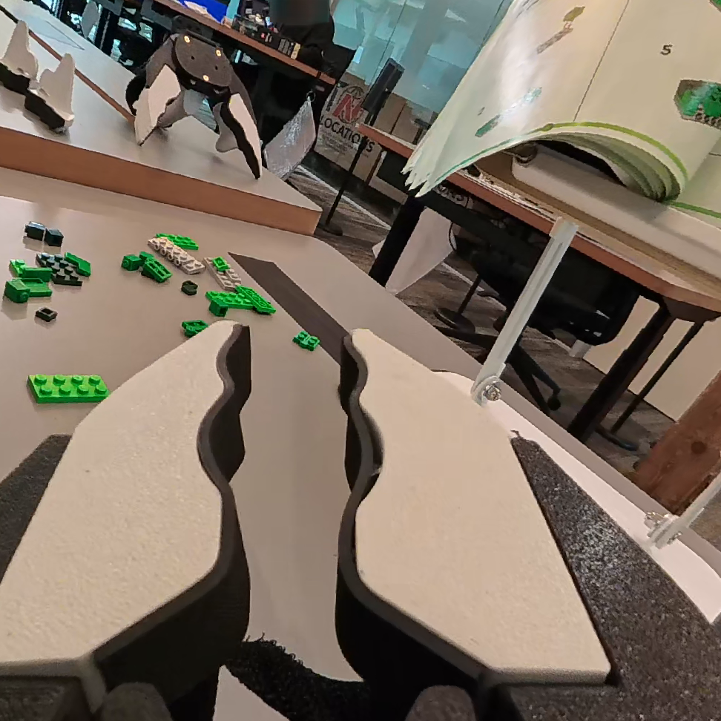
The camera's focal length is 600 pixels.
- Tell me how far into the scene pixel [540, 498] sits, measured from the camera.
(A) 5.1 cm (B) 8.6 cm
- B
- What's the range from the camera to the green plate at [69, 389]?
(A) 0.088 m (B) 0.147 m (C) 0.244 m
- C
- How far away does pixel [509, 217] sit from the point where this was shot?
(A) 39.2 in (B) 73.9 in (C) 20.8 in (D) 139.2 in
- B
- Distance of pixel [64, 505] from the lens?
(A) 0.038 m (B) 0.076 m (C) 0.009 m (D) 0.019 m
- B
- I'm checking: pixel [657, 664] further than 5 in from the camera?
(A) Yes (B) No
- B
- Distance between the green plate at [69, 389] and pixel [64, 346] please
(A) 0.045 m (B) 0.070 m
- A
